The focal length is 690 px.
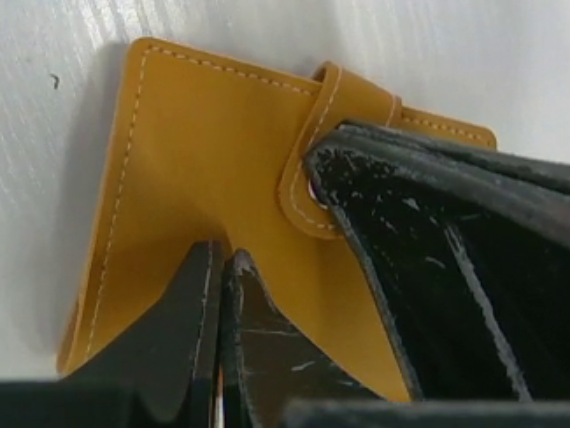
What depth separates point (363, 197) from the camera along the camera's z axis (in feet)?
0.497

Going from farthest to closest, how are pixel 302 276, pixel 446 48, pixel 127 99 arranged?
pixel 446 48
pixel 302 276
pixel 127 99

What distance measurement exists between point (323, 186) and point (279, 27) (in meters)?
0.041

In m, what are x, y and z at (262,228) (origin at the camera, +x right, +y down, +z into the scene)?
(-0.006, 0.003, 0.159)

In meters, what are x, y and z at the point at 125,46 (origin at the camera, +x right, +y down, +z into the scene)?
(-0.035, -0.037, 0.146)

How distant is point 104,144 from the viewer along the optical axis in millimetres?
148

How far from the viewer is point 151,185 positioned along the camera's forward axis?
5.71 inches

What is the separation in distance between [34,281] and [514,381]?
0.098 meters

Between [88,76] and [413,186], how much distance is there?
2.84 inches

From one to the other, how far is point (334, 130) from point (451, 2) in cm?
6.4

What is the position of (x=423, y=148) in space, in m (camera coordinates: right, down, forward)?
(0.028, -0.014, 0.145)

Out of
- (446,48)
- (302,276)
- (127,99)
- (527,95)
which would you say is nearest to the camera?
(127,99)

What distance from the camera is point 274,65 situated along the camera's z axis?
16.7 cm

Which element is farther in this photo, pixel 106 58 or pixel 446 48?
pixel 446 48

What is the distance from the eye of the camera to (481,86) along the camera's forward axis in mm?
205

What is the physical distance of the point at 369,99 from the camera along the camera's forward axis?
0.537 ft

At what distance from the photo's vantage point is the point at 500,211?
0.422 ft

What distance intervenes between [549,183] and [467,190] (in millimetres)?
14

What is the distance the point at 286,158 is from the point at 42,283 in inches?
2.41

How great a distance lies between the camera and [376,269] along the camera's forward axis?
15.2 cm

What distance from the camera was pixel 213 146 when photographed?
15.0 centimetres

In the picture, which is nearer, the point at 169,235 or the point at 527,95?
the point at 169,235
